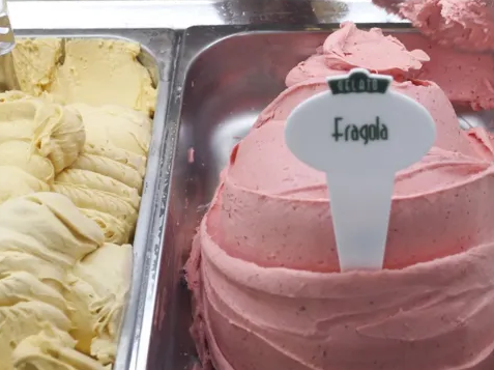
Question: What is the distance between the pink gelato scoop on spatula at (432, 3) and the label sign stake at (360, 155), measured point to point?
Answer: My estimate is 24 centimeters.

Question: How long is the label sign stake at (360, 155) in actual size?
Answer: Roughly 9 centimeters.

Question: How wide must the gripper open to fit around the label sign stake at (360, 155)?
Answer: I'd estimate 6 centimeters.

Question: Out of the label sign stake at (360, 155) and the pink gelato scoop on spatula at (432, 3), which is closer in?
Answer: The closer one is the label sign stake.

